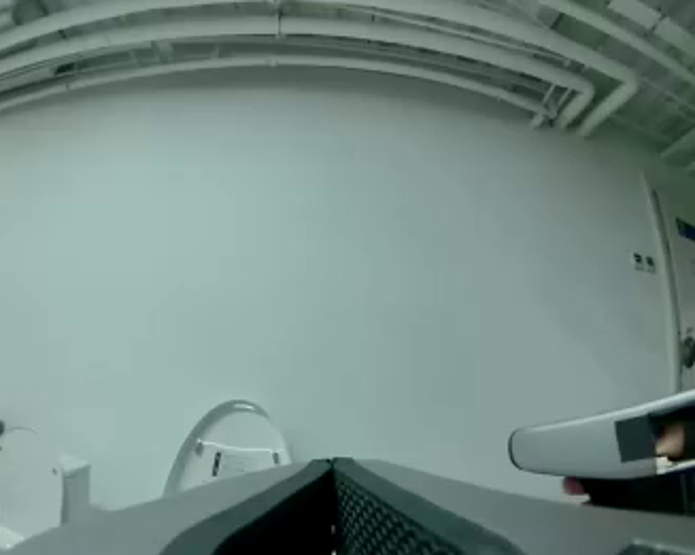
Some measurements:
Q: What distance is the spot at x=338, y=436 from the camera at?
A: roughly 1078 mm
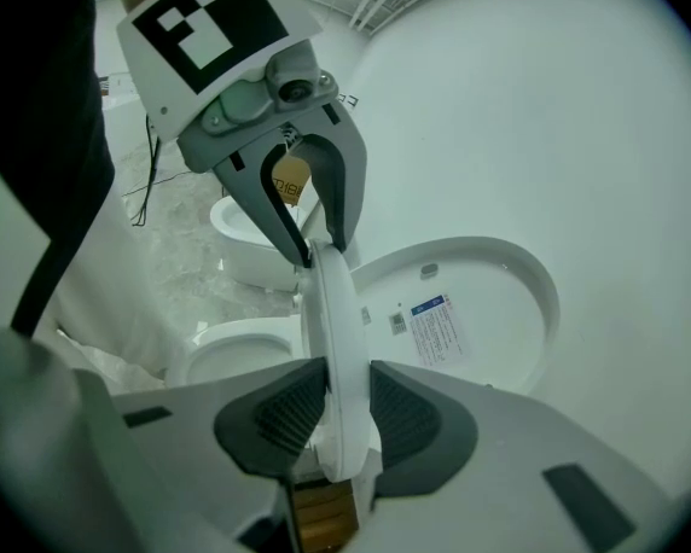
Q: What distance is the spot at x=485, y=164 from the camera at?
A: roughly 365 mm
